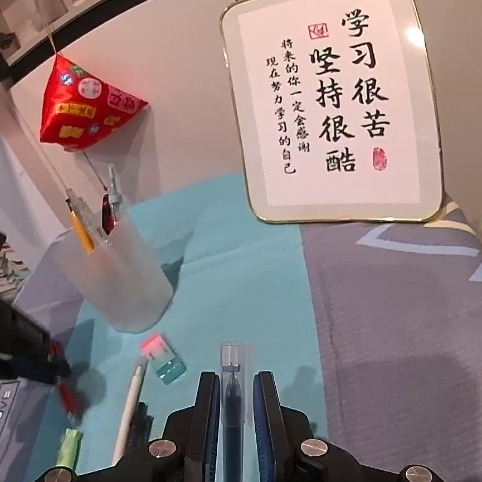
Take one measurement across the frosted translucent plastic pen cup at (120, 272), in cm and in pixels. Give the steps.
True size ≈ 7.1 cm
Edges: (83, 296), (152, 252)
Apparent size = √((152 − 83)² + (296 − 252)²) = 82 px
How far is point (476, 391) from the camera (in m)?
0.164
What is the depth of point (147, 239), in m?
0.413
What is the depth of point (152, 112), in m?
0.589
